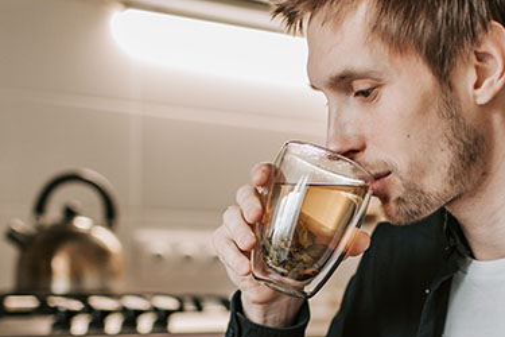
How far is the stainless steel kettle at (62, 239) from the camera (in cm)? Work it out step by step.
Edges: (63, 171), (63, 293)
Real size ~ 21.7 cm
Size in pixels = 293 - 171 = 122 px
Focal length ~ 1220 px
Depth = focal length * real size / size in pixels = 1220 * 21.7 / 122 = 217.0 cm
